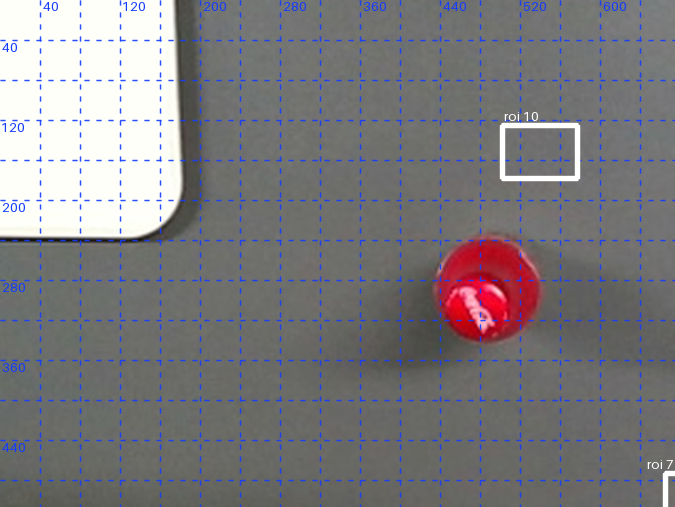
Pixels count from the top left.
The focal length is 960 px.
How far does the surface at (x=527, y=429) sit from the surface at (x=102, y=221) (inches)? Estimated: 11.4 inches.
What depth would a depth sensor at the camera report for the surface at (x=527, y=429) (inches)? The camera is 22.8 inches from the surface at (x=527, y=429).
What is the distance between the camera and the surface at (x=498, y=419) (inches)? 22.9 inches, roughly.
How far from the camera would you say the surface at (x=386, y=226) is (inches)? Maybe 23.2 inches.
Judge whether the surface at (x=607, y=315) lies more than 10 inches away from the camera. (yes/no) Yes.
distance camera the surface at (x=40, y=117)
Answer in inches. I'd estimate 24.5 inches.
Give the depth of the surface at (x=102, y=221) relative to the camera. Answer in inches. Roughly 24.4 inches.
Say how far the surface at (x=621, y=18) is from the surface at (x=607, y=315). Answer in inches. Around 6.9 inches.
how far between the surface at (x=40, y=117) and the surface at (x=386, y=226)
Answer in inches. Close to 8.5 inches.
